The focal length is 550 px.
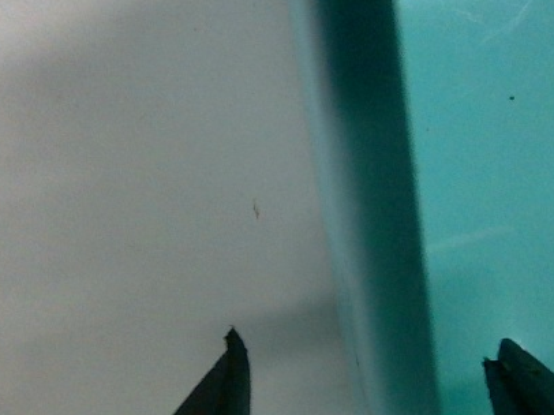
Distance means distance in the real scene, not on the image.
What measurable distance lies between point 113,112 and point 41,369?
0.060 meters

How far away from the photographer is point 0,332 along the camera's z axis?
0.123m

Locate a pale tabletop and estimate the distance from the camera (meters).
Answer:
(78,107), 0.111 meters

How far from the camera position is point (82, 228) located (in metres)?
0.118

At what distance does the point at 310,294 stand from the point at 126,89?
0.190 ft

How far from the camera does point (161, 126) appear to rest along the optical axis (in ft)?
0.371

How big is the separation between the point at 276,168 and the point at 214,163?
0.042ft

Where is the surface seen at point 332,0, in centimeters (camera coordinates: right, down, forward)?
(1.1, -4.2, 11.5)

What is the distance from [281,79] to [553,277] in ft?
0.263

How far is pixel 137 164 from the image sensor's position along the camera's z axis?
0.377 ft

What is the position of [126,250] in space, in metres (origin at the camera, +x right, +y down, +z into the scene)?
(-0.032, 0.009, 0.119)

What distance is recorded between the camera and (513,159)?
12.2 centimetres

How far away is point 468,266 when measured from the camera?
0.128 m

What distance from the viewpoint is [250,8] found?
0.357 ft

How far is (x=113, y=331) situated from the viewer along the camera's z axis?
124 millimetres
